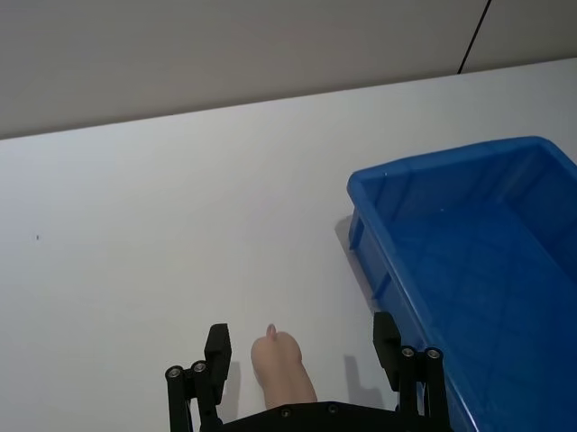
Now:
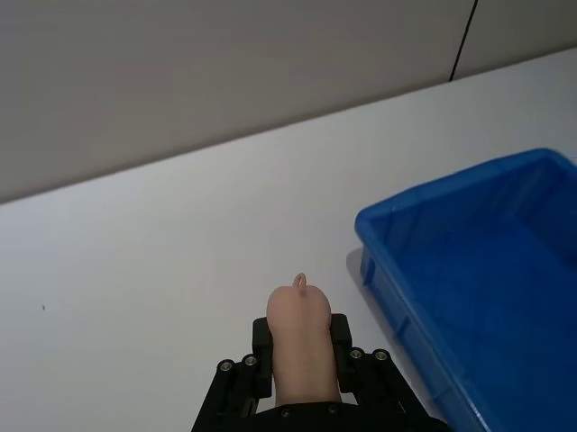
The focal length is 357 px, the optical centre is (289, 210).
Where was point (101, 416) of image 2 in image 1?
[86, 340]
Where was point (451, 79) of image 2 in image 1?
[459, 72]
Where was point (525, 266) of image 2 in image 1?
[506, 249]
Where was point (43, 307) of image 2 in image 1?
[39, 237]
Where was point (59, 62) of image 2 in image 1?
out of view
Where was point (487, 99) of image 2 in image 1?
[490, 95]
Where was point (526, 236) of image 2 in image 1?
[510, 222]
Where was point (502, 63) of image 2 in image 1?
[509, 63]
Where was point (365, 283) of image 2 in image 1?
[352, 248]
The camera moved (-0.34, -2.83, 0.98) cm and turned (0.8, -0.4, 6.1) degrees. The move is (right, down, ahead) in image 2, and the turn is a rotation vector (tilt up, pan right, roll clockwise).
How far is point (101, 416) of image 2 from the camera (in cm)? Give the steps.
In image 1: (86, 340)
Lens distortion: small
With the camera's turn undone = (86, 340) rotated by (-0.8, 0.4, -6.1) degrees = (103, 366)
Disparity in y = 366 − 416 = -50 px
Pixels from centre = 366 − 210 = 156 px
Depth = (focal length × move down − pixels from centre × move ahead) ÷ disparity = (357 × (-2.83) − 156 × 0.98) ÷ (-50) = (-1010.31 − 152.88) ÷ (-50) = -1163.19 ÷ (-50) = 23.3 cm
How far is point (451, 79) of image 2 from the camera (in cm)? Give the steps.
In image 1: (459, 72)
Lens distortion: small
With the camera's turn undone = (459, 72) rotated by (-0.8, 0.4, -6.1) degrees = (446, 60)
Disparity in y = 60 − 79 = -19 px
Pixels from centre = 60 − 210 = -150 px
Depth = (focal length × move down − pixels from centre × move ahead) ÷ disparity = (357 × (-2.83) − (-150) × 0.98) ÷ (-19) = (-1010.31 − (-147)) ÷ (-19) = -863.31 ÷ (-19) = 45.4 cm
